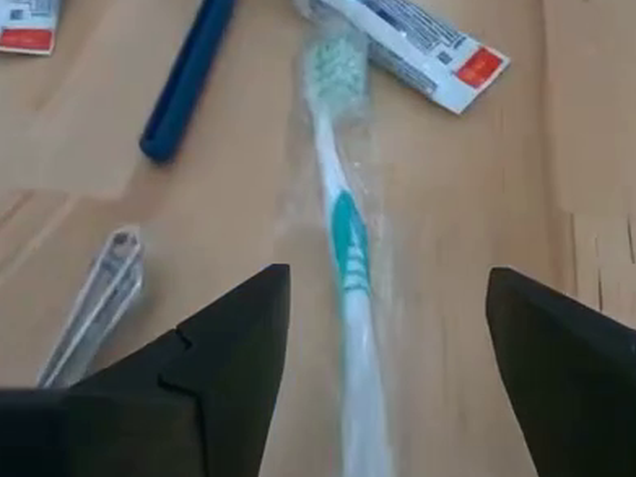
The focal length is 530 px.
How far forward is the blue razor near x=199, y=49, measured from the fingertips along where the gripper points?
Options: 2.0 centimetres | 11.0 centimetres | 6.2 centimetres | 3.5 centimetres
11.0 centimetres
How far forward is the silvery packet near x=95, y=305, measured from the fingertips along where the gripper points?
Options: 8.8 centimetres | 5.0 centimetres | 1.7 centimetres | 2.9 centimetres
2.9 centimetres
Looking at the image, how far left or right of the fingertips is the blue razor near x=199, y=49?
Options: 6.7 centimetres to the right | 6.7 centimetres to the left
6.7 centimetres to the left
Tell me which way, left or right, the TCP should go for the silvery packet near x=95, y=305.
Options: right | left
left
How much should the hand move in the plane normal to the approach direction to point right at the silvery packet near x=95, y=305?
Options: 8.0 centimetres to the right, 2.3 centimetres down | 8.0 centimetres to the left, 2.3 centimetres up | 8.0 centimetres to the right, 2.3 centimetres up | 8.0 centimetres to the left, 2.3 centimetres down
8.0 centimetres to the left, 2.3 centimetres down
